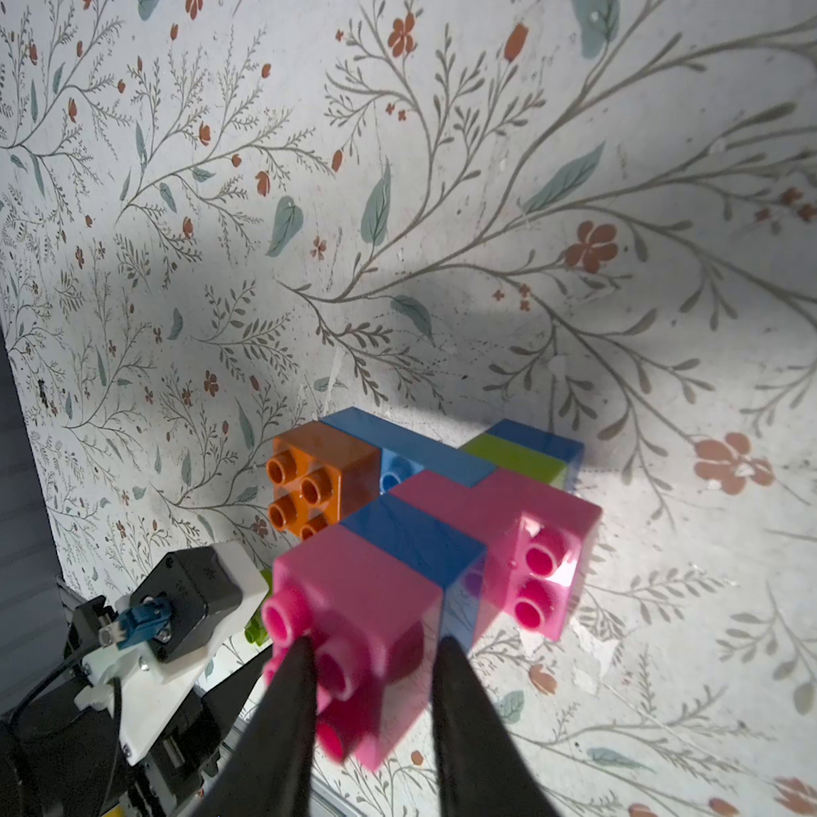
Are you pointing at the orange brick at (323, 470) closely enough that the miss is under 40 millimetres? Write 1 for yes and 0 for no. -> 1
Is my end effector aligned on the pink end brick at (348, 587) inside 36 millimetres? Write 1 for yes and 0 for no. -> 1
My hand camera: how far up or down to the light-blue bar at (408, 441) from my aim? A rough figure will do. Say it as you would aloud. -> up: eight millimetres
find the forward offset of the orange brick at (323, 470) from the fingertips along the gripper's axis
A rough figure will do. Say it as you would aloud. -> fifty-five millimetres
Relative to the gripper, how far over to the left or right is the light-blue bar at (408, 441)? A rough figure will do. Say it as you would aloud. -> right: eight millimetres
